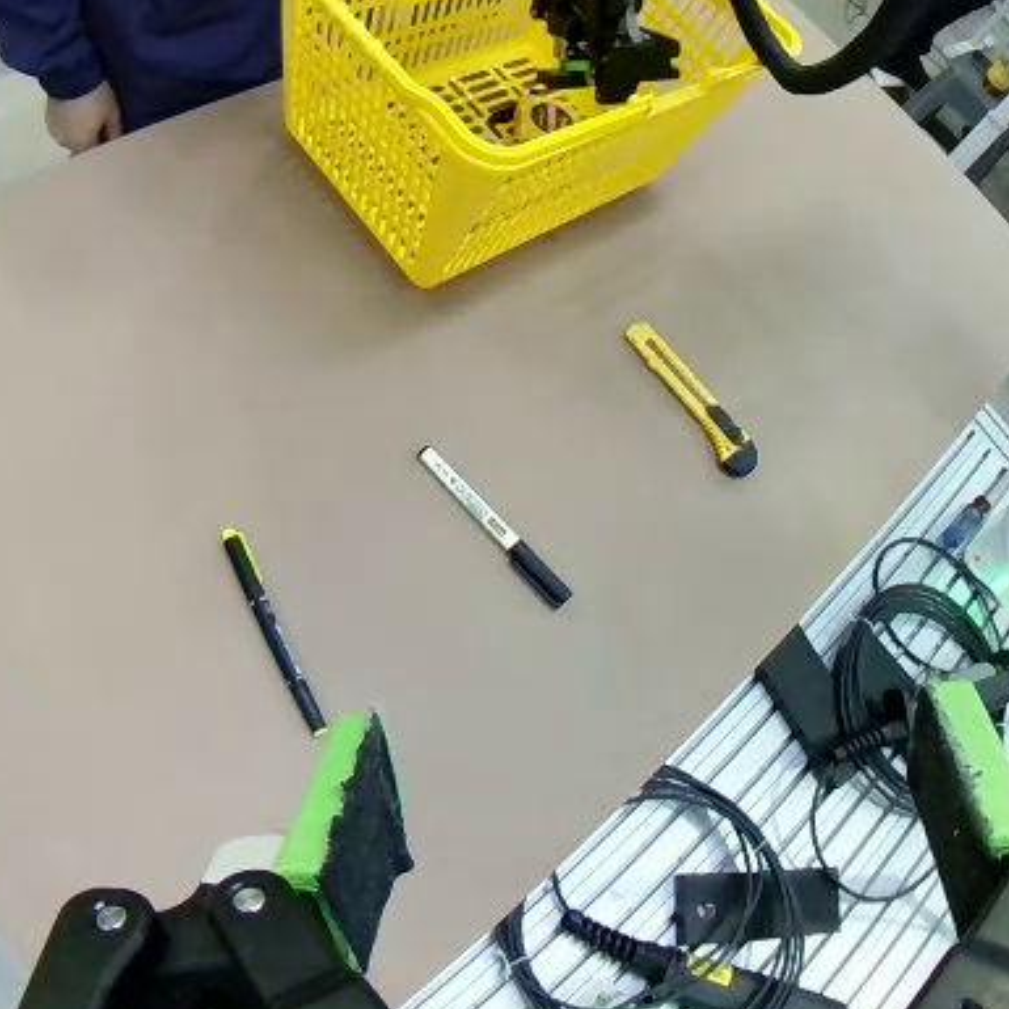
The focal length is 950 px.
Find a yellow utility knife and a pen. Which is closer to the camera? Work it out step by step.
Yellow utility knife: at (732, 444), depth ~ 71.8 cm
Pen: at (522, 559), depth ~ 60.8 cm
Comparison: 60.8 < 71.8
Closer: pen
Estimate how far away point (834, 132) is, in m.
1.006
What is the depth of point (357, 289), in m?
0.665
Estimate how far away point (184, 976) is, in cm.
9.0
